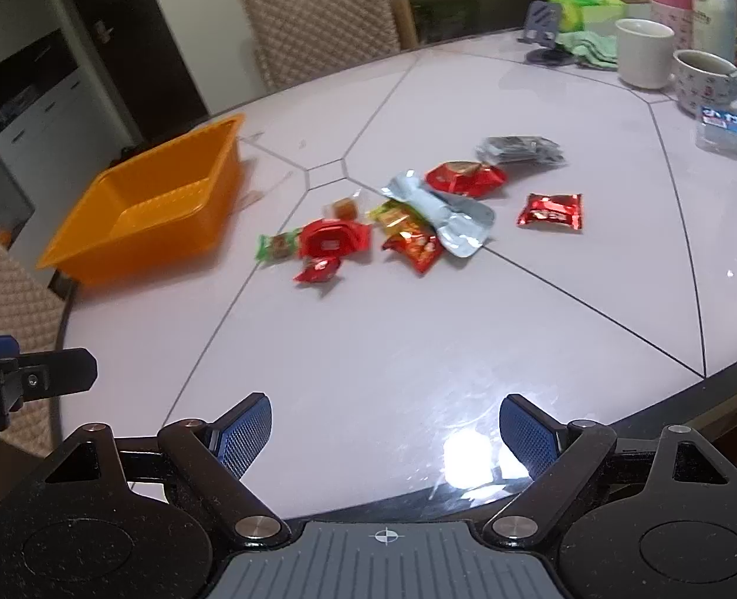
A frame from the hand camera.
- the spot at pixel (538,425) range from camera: 102mm
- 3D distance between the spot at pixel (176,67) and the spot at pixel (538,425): 3354mm
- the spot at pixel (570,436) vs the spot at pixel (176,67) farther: The spot at pixel (176,67)
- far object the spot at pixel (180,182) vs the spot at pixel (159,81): The spot at pixel (159,81)
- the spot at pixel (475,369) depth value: 284mm
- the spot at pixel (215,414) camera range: 315mm
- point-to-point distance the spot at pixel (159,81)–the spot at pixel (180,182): 2851mm
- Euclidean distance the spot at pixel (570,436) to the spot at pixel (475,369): 196mm
